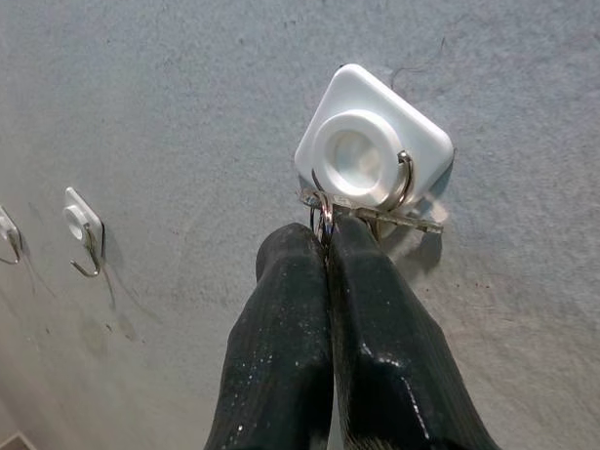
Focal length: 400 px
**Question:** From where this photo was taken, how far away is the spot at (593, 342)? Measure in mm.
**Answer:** 103

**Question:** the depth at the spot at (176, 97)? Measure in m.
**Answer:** 0.172

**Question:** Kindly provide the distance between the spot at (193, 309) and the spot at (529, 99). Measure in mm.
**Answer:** 202

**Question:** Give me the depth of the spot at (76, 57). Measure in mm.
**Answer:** 211

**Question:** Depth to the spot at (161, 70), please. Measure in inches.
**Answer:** 6.7

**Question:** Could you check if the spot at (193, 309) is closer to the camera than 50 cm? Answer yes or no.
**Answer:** Yes

